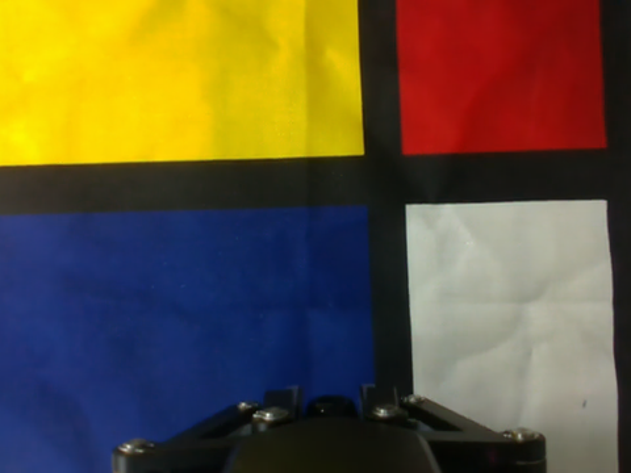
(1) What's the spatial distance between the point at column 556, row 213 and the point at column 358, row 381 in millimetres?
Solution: Around 138 mm
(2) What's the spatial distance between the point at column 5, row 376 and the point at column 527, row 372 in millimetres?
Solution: Around 281 mm
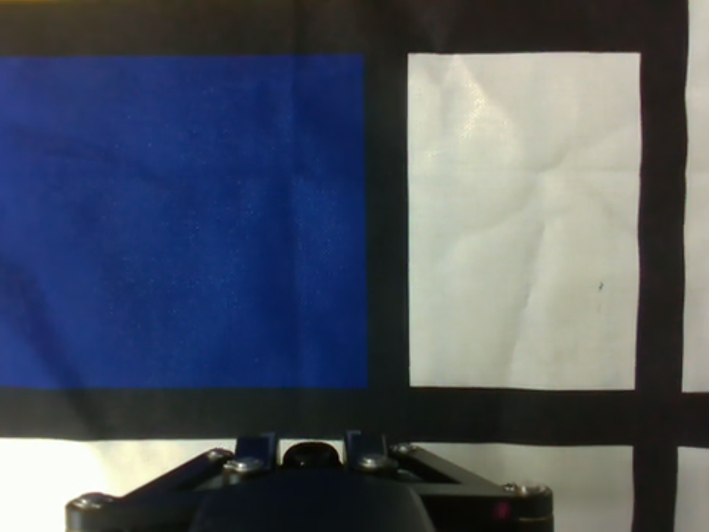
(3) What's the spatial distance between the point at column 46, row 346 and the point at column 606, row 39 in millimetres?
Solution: Around 352 mm
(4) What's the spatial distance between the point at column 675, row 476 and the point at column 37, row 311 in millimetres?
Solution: Around 373 mm
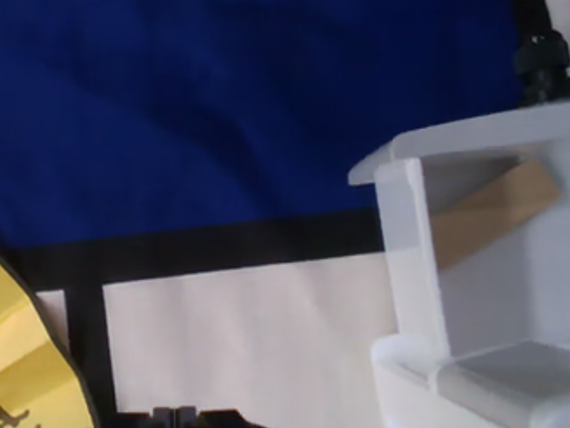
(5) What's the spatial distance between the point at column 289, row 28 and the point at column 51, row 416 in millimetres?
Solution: Around 241 mm
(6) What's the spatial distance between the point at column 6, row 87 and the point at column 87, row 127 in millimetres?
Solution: Around 49 mm
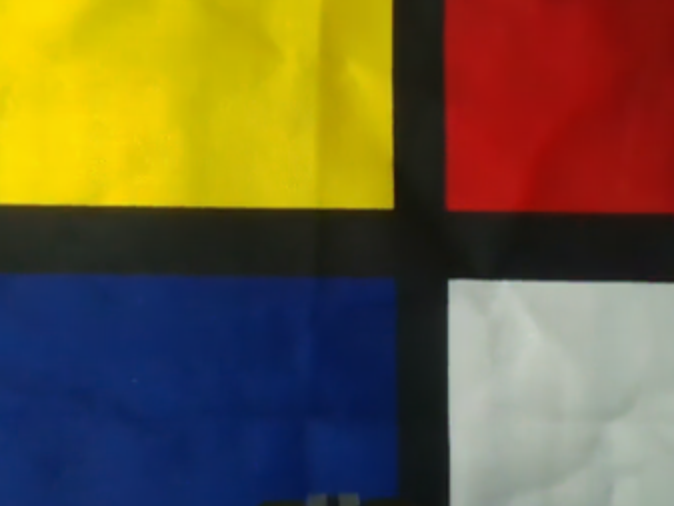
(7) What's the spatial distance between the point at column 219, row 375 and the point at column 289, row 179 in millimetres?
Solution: Around 81 mm
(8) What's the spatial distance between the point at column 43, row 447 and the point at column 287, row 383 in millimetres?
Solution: Around 97 mm
